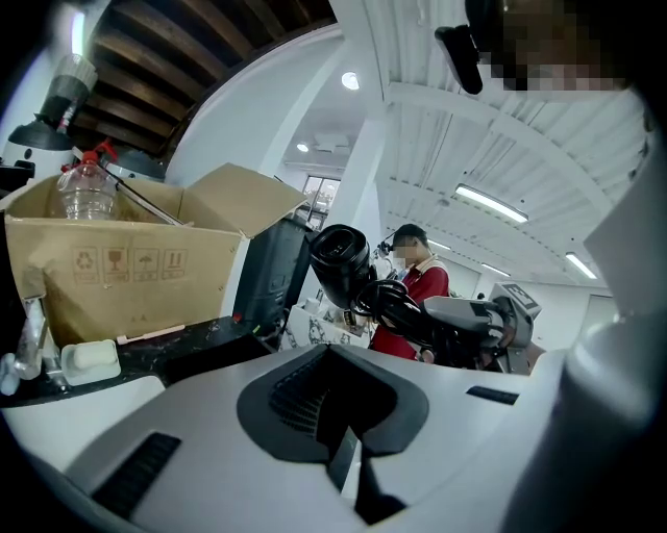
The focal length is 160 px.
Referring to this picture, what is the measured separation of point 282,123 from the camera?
0.560m

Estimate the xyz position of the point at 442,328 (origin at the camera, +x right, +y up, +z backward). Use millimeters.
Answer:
(122, -68, -145)

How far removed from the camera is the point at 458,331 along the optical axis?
0.440 ft

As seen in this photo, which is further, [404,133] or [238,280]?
[404,133]

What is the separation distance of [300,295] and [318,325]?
667 mm

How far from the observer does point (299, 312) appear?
0.865m

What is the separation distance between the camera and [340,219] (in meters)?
1.349

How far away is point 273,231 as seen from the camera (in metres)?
0.908

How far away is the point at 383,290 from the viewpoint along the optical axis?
0.188 meters

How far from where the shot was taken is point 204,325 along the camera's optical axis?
1.222ft

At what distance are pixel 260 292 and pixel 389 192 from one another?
335.8 cm

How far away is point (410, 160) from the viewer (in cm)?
198.2

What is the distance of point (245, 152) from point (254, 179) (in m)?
0.251

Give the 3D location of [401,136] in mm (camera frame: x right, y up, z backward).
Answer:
(911, 1686, -1592)

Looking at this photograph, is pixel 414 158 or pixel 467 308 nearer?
pixel 467 308

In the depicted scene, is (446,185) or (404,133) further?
(446,185)

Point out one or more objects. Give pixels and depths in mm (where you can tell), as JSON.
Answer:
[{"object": "hair dryer", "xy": [343, 263], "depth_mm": 170}, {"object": "red shirt", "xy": [412, 276]}, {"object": "clear plastic bottle", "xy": [84, 188]}, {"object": "open cardboard box", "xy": [126, 265]}, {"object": "soap dish", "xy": [89, 359]}]

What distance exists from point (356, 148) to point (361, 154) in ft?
0.313
